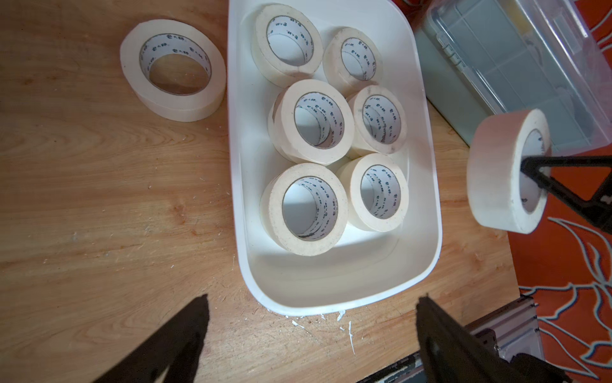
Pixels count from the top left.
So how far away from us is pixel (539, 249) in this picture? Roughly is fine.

about 59 centimeters

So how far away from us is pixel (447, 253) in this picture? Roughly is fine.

about 49 centimeters

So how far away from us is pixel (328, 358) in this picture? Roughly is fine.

about 34 centimeters

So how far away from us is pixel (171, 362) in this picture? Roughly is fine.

about 8 centimeters

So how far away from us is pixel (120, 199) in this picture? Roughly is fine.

about 26 centimeters

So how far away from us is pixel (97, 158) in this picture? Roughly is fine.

about 26 centimeters

